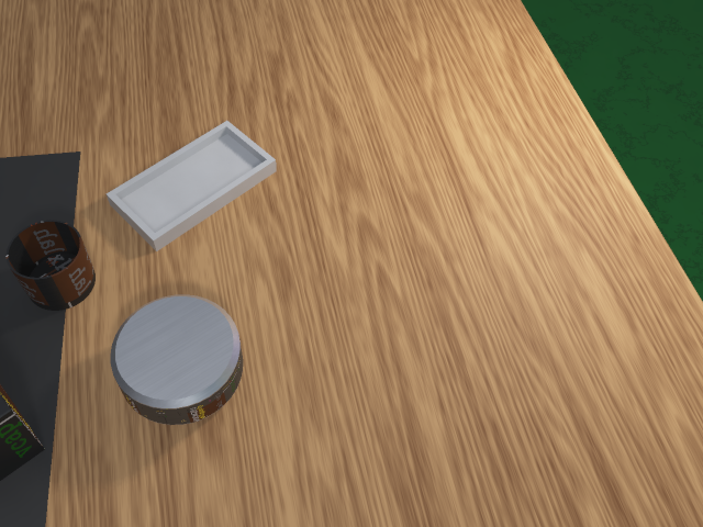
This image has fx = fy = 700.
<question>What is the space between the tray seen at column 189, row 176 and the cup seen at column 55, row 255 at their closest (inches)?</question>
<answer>1.7</answer>
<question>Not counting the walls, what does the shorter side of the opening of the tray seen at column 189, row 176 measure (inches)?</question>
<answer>2.1</answer>
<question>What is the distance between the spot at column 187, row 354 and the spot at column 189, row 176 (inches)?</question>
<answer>7.3</answer>
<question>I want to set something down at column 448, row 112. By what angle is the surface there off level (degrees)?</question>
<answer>0</answer>
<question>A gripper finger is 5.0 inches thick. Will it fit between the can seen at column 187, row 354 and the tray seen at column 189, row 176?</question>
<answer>nope</answer>
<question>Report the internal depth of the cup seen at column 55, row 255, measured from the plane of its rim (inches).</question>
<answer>1.5</answer>
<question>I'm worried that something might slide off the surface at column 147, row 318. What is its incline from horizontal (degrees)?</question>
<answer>0</answer>
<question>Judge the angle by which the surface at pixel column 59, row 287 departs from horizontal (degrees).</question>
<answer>89</answer>
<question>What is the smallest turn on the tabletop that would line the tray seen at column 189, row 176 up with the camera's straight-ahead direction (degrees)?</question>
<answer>41</answer>
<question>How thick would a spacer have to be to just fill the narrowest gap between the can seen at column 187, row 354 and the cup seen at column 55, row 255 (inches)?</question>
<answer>2.1</answer>
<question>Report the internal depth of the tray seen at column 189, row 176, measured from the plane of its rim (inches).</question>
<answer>0.3</answer>
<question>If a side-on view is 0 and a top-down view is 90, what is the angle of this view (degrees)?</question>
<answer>55</answer>
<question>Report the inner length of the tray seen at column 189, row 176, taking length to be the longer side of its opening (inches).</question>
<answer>4.5</answer>
